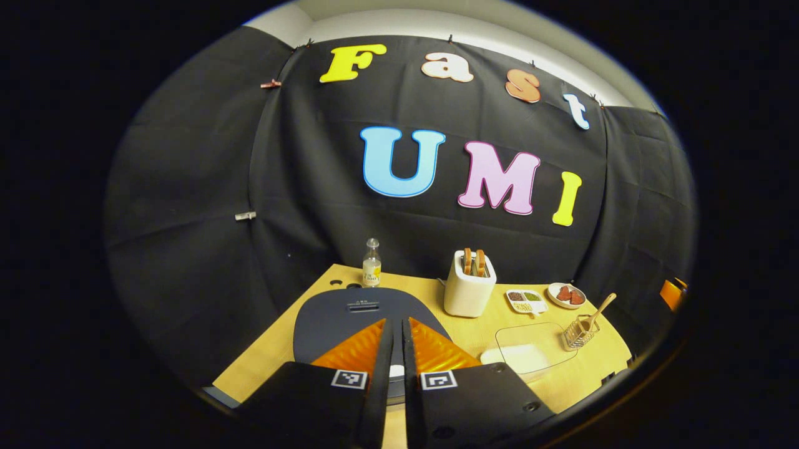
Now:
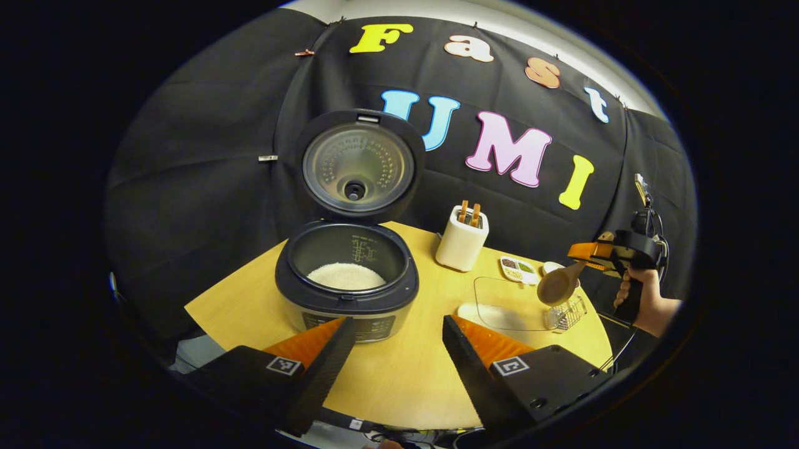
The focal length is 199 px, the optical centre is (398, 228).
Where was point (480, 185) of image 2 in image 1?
[474, 222]
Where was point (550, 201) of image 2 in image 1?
[544, 224]
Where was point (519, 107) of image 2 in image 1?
[504, 130]
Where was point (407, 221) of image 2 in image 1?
[405, 271]
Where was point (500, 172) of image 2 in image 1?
[494, 206]
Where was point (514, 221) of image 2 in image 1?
[511, 252]
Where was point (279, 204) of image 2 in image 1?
[266, 262]
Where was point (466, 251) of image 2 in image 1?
[477, 301]
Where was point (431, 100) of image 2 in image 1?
[414, 135]
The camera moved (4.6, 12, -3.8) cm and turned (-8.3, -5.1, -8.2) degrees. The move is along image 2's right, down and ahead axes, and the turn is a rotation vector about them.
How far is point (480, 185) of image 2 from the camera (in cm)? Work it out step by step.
Same point in image 1: (474, 222)
Lens distortion: too large to triangulate
Depth ≈ 78.3 cm
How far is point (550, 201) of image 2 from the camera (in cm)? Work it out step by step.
Same point in image 1: (544, 224)
Lens distortion: too large to triangulate
Depth ≈ 72.1 cm
